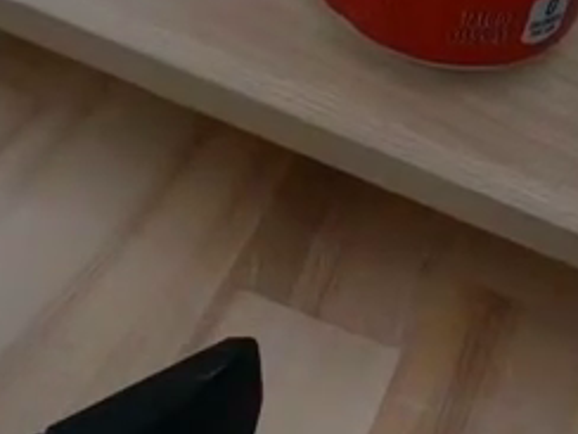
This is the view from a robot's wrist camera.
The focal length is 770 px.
[request] Estimate, in the real 3D scene, the distance from pixel 354,186 to pixel 304,103. [meters]
[reply] 0.047 m
[request] Estimate, in the real 3D scene, the distance from pixel 103,330 to pixel 55,273. [meters]
[reply] 0.019 m
[request] Estimate, in the real 3D scene, the distance from pixel 484,257 to pixel 572,20. [meters]
[reply] 0.066 m
[request] Which of pixel 304,103 or pixel 484,257 is the shorter distance from the camera?
[reply] Pixel 304,103
[request] I want to know how far pixel 55,273 is from the camera. [meters]
[reply] 0.194 m
